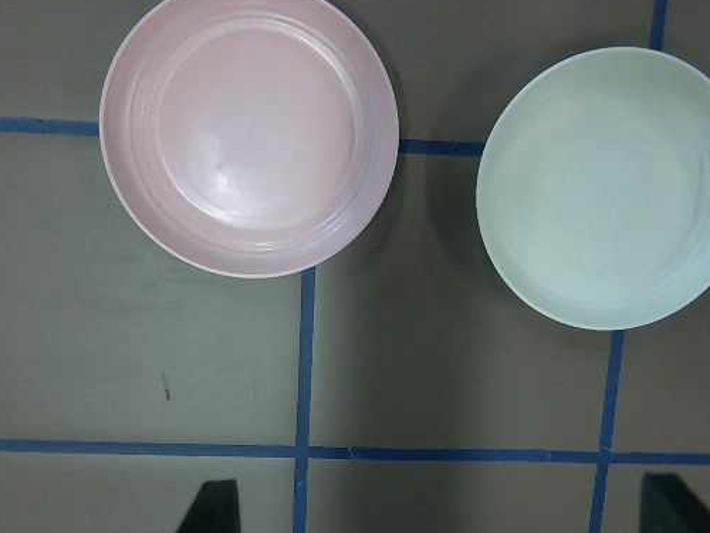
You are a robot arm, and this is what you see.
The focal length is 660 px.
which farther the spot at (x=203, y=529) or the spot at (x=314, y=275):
The spot at (x=314, y=275).
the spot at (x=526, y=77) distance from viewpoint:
46.9 cm.
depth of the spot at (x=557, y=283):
49.2 cm.
